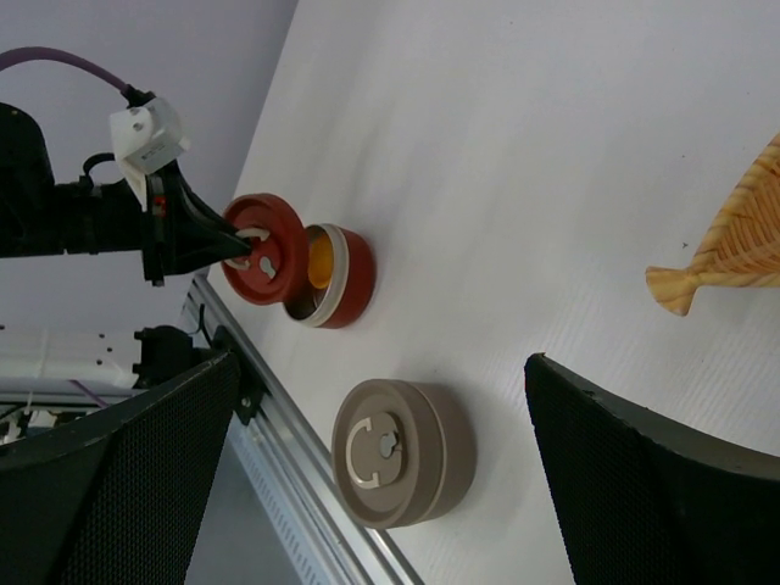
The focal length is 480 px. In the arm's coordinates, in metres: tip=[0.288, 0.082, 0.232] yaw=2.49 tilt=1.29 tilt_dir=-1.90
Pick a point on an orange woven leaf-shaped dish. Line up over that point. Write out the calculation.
Orange woven leaf-shaped dish: pixel (737, 255)
Going straight down, the gripper lands at: (643, 396)
Offset right in the image ≈ 0.067 m
Offset up in the image ≈ 0.065 m
Image right, in the arm's axes = (cos(yaw), sin(yaw)) = (cos(2.49), sin(2.49)) = (-0.795, 0.606)
Image up, in the arm's axes = (-sin(yaw), cos(yaw)) = (-0.606, -0.795)
Move = offset right × image right + offset up × image up = 0.067 × (-0.795, 0.606) + 0.065 × (-0.606, -0.795) = (-0.093, -0.011) m
New position = tip + move = (0.288, 0.082) + (-0.093, -0.011) = (0.195, 0.071) m
Length of the move = √((-0.093)² + (-0.011)²) = 0.094 m
Already lined up (within 0.02 m)? 0.094 ≥ 0.02, so no
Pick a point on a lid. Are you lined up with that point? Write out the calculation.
Lid: pixel (266, 277)
Going straight down, the gripper lands at: (643, 396)
Offset right in the image ≈ -0.308 m
Offset up in the image ≈ 0.127 m
Image right, in the arm's axes = (cos(yaw), sin(yaw)) = (cos(2.49), sin(2.49)) = (-0.795, 0.606)
Image up, in the arm's axes = (-sin(yaw), cos(yaw)) = (-0.606, -0.795)
Move = offset right × image right + offset up × image up = -0.308 × (-0.795, 0.606) + 0.127 × (-0.606, -0.795) = (0.168, -0.288) m
New position = tip + move = (0.288, 0.082) + (0.168, -0.288) = (0.456, -0.206) m
Length of the move = √(0.168² + (-0.288)²) = 0.333 m
Lined up (within 0.02 m)? 0.333 ≥ 0.02, so no
